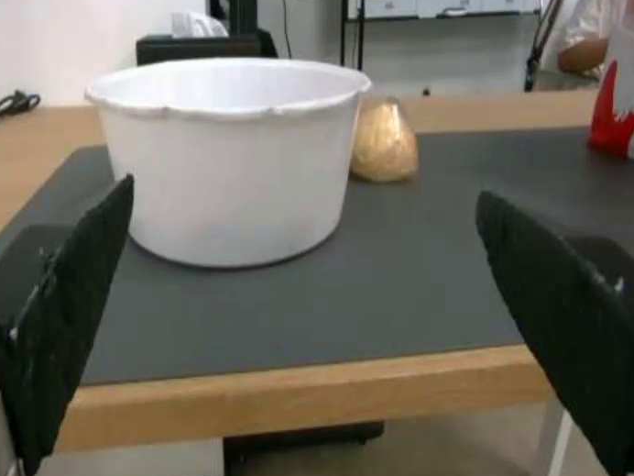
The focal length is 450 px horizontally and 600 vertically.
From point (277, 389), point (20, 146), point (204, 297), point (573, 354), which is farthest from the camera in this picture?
point (20, 146)

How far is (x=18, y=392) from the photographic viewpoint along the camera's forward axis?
0.073 metres

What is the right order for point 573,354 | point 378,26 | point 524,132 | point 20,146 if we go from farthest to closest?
point 378,26 > point 524,132 > point 20,146 > point 573,354

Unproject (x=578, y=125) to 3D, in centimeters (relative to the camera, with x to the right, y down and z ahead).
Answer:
(39.6, -13.0, 71.5)

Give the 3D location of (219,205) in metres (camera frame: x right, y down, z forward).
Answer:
(-0.065, -0.016, 0.289)

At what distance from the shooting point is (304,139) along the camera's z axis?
0.291m

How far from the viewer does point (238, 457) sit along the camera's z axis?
4.029 ft

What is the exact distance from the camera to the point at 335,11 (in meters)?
2.971

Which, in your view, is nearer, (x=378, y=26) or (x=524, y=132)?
(x=524, y=132)

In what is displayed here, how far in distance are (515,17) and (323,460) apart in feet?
9.674

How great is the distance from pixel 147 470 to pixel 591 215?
3.337ft

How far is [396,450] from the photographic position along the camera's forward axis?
1.292 m

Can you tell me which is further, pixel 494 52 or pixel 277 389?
pixel 494 52

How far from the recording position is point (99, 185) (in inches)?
17.06

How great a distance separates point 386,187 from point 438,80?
3.062m

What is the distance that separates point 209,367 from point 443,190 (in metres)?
0.299

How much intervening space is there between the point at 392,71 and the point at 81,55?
2.707 m

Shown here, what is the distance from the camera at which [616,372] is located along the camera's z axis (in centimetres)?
8.8

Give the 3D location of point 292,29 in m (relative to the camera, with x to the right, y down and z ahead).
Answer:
(-0.166, -1.063, 2.968)

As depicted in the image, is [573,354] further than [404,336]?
No

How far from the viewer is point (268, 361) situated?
0.246 metres

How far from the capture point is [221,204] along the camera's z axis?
290 mm

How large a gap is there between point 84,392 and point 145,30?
664mm
